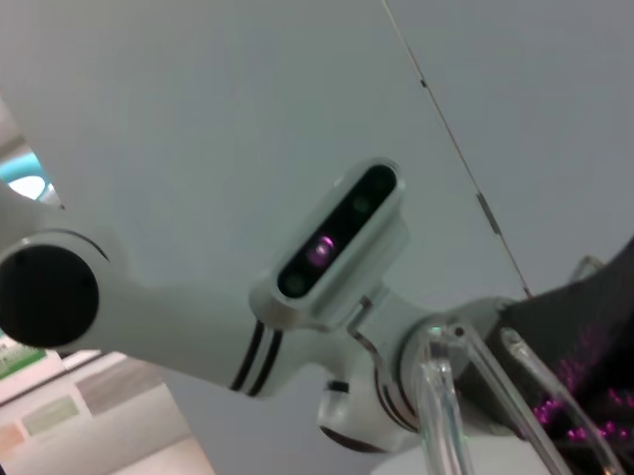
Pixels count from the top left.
Can you tell how far the spot at pixel 194,213 is from the camera? Roughly is fine.
=> The depth is 68 centimetres.
Distance from the spot at pixel 570,216 to the spot at pixel 181,193? Roughly is fine.
=> Roughly 37 centimetres.
How far does the spot at pixel 194,213 sit from the spot at pixel 355,65? Roughly is fine.
=> Close to 21 centimetres.
Determine the distance from the spot at pixel 518,181 to the spot at pixel 483,459. Roughly is fine.
=> ~25 centimetres
Quick one: depth of the spot at pixel 355,65? Roughly is fine.
=> Depth: 64 centimetres.
Work out how far the spot at pixel 518,181 is from the camera's viewpoint. Roughly is fine.
=> That's 64 centimetres.
Range to the spot at pixel 483,459? Roughly is fine.
=> The depth is 62 centimetres.
